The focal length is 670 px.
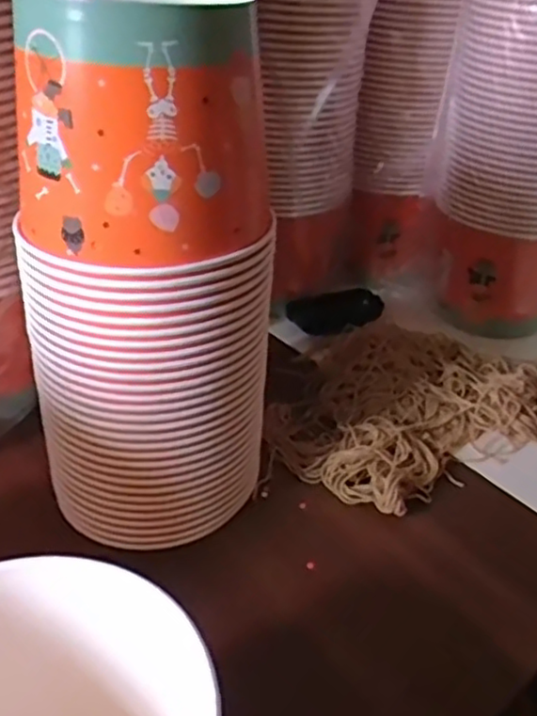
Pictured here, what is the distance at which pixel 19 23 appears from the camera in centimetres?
35.5

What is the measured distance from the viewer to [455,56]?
68.6cm

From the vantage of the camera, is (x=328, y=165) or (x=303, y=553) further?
(x=328, y=165)

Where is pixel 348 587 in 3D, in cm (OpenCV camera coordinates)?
(5.7, 16.4, 48.2)

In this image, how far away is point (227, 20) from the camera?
1.147 ft

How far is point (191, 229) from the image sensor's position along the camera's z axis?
0.375 metres

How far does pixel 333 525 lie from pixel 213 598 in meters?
0.112

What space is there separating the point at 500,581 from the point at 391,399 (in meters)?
0.193

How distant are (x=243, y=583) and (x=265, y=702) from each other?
7.6 cm

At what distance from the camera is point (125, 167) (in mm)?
350

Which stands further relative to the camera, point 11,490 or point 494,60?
point 494,60

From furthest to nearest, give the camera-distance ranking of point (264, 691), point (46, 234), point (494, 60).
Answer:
point (494, 60), point (264, 691), point (46, 234)

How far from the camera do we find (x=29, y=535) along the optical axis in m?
0.500

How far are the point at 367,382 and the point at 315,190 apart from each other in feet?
0.696

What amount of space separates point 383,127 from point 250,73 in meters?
0.421

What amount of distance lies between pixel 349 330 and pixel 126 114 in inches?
16.08

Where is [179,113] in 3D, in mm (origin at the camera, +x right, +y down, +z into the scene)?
(-46, -126, 345)

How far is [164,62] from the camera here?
13.00 inches

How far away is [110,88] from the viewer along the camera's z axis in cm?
33.2

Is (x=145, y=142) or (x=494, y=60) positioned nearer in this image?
(x=145, y=142)

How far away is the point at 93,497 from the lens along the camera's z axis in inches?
19.53

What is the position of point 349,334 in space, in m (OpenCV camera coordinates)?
(0.085, -0.025, 0.702)

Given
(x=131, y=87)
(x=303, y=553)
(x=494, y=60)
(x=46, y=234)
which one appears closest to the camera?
(x=131, y=87)
